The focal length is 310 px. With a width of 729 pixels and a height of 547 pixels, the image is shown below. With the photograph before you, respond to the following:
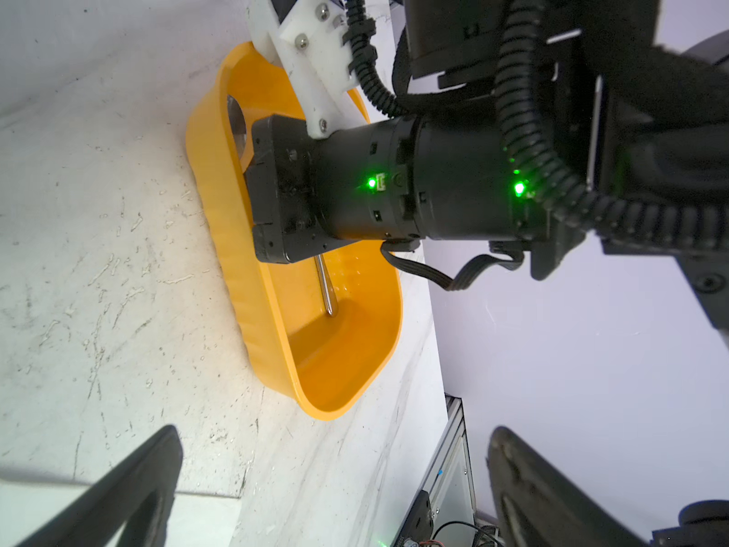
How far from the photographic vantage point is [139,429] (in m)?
0.17

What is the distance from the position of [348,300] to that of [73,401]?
237 millimetres

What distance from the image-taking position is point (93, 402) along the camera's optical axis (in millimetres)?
156

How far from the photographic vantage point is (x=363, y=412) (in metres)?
0.37

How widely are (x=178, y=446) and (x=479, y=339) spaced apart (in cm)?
59.5

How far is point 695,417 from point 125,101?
2.433 feet

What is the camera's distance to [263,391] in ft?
0.82

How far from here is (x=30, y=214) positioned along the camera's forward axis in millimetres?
137

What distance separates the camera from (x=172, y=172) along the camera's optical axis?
0.20 m

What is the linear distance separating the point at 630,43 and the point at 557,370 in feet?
1.90

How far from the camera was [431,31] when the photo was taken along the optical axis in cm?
10.7

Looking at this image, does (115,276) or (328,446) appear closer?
(115,276)

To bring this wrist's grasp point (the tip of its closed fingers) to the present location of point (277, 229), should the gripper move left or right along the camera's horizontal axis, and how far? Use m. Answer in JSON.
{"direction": "left", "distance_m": 0.033}

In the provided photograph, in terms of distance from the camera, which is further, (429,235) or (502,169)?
(429,235)

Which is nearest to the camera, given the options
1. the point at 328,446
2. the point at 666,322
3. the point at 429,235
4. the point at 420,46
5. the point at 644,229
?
the point at 644,229

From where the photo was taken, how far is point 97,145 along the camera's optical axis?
0.16 m

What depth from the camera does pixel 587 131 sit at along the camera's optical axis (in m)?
0.11

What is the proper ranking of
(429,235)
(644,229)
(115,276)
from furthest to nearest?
1. (115,276)
2. (429,235)
3. (644,229)

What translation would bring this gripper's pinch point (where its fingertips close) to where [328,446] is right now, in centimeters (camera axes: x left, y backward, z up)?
(3.0, -22.2, -11.7)

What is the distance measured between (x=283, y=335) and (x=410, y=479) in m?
0.39

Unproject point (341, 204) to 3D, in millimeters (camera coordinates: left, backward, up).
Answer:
(12, -151, 32)

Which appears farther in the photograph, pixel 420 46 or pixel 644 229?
pixel 420 46

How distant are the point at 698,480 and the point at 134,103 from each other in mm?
806

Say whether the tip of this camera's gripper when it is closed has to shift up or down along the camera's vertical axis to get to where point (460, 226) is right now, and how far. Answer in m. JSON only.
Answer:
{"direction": "up", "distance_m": 0.068}

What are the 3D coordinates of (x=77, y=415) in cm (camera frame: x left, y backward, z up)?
(15.2, -15.0, -7.0)

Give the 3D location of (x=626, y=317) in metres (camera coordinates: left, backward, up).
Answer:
(-0.381, -0.487, -0.060)

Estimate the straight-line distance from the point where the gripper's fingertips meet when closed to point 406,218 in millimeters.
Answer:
90
